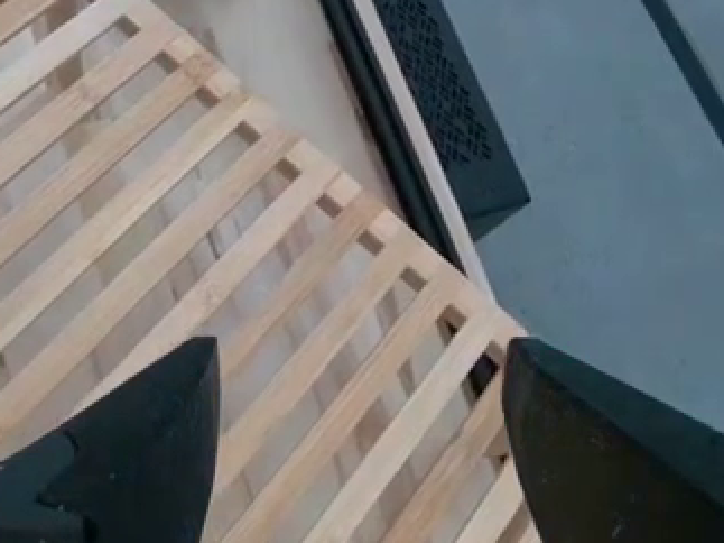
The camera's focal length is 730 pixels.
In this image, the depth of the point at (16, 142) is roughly 31.2 cm.
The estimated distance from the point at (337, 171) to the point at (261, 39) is 24.7 cm.
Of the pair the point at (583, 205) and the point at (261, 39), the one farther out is the point at (583, 205).
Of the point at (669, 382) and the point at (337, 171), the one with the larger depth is the point at (669, 382).
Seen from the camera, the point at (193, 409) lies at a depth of 8.4 cm.
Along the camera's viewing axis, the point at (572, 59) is 177.2 cm out.
